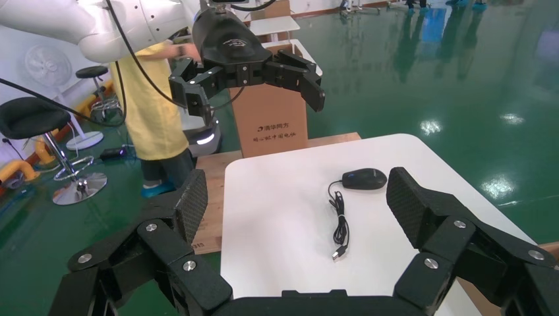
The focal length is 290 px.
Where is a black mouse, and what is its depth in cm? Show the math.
Location: (365, 179)
Endpoints: (363, 168), (363, 189)
Size in the image = 189 − 168 = 21 px
Actual size ≈ 5.4 cm
Distance = focal length × actual size / size in the image = 290 × 5.4 / 21 = 74.6 cm
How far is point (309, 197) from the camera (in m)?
0.709
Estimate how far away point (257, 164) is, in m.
0.841
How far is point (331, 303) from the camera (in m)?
0.069
